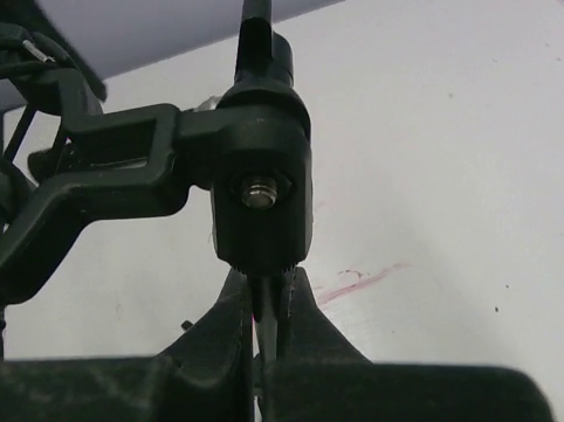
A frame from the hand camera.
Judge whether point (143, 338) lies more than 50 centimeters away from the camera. no
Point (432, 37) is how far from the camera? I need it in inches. 22.1 inches
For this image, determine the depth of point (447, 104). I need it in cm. 49.7 centimeters
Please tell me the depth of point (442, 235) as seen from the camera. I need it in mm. 411 millimeters
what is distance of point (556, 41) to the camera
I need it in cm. 52.7 centimeters
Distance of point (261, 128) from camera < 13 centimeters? yes
